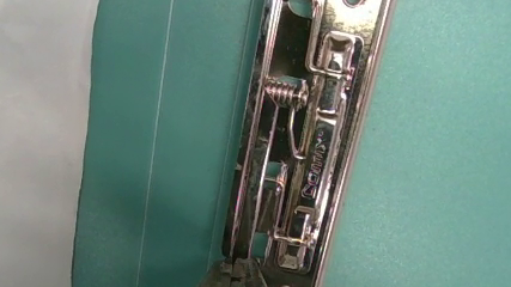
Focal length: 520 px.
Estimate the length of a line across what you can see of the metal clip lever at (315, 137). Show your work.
Actual size ≈ 3.2 cm
Edge pixels: (244, 120), (356, 148)
Size in pixels = √((356 − 244)² + (148 − 120)²) = 115 px
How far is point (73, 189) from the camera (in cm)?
14.6
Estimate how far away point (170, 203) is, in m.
0.15
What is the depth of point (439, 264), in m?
0.16
